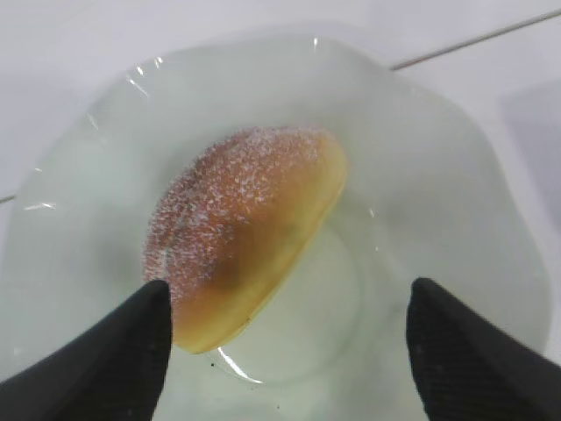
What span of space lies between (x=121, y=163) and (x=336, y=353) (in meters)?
0.14

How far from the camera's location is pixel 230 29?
256 mm

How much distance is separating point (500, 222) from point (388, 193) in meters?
0.06

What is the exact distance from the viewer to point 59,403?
0.07 meters

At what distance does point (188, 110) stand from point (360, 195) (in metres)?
0.10

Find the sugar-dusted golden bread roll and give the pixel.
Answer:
[245, 233]

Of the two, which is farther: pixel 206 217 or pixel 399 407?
pixel 399 407

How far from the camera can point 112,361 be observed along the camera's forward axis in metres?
0.08

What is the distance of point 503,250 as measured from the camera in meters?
0.22

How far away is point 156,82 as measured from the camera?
0.627 ft

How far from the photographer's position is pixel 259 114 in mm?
204

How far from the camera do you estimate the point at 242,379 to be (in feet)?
0.69

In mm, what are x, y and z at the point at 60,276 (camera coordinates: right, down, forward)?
(-96, 35, 188)

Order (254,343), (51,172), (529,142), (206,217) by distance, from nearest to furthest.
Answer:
(206,217)
(51,172)
(254,343)
(529,142)

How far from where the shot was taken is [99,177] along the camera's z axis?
19.6 cm

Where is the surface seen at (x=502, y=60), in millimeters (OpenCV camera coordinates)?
(126, -77, 248)

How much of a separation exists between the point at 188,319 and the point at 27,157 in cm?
14.4

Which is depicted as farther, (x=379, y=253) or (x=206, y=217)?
(x=379, y=253)
